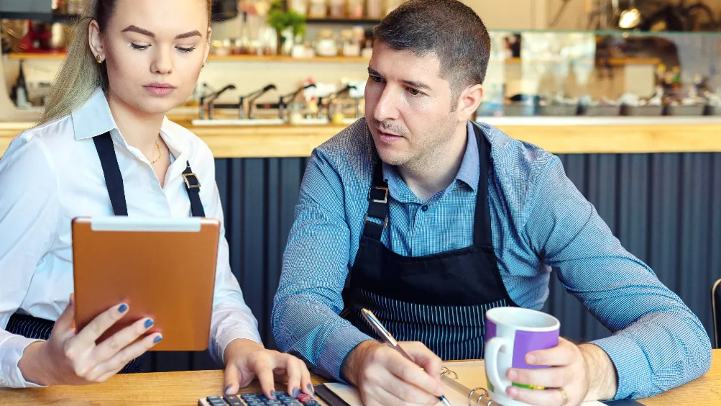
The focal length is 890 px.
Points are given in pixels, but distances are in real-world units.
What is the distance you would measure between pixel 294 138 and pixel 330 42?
337cm

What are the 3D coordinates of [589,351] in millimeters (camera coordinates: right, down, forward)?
(327, 211, 1263)

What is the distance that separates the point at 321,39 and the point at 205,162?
4.82 metres

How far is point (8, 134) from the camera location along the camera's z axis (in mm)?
2808

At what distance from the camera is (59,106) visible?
1.56 m

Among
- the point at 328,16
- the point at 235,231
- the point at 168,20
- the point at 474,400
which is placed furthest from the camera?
the point at 328,16

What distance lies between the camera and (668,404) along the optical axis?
4.06 ft

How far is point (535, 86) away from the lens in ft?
11.3

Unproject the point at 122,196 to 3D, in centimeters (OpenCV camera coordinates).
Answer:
(-40, -1, 150)

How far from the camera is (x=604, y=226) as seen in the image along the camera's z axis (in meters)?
1.62

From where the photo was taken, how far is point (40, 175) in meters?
1.44

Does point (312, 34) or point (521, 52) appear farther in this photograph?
point (312, 34)

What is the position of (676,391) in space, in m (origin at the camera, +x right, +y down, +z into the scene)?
(0.46, 0.27, 1.29)

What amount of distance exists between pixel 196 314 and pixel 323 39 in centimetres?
553

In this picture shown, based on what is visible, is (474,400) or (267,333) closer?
(474,400)

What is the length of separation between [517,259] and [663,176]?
185 cm

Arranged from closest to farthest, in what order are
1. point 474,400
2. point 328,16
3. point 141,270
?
1. point 141,270
2. point 474,400
3. point 328,16

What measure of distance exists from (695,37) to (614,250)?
88.3 inches

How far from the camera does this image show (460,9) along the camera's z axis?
5.44 feet

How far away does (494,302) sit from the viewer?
5.53 feet

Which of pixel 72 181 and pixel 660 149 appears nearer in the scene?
pixel 72 181

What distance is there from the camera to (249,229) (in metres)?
3.09

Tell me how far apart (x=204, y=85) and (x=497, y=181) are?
9.47 ft
